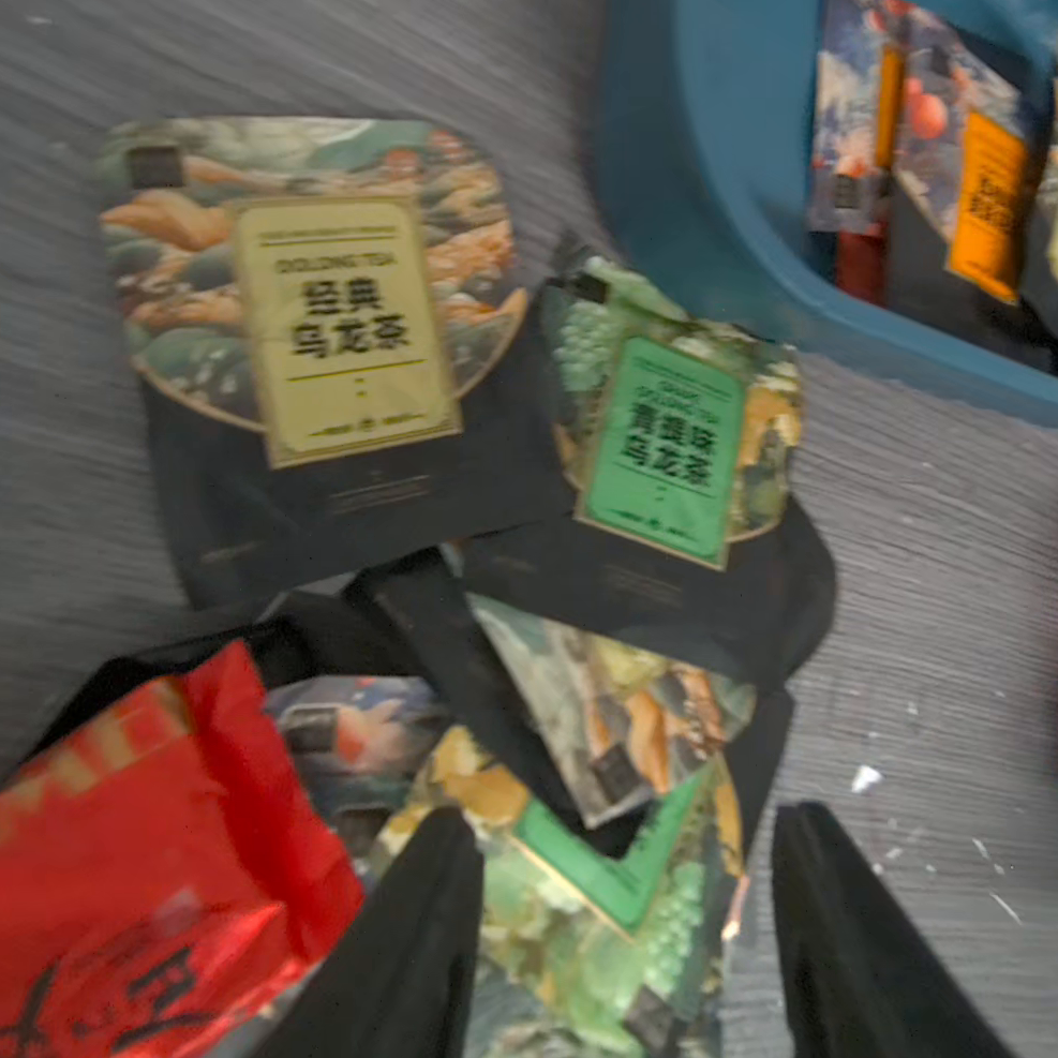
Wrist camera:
the yellow label seen at [341, 316]_width (inches) = 1.5
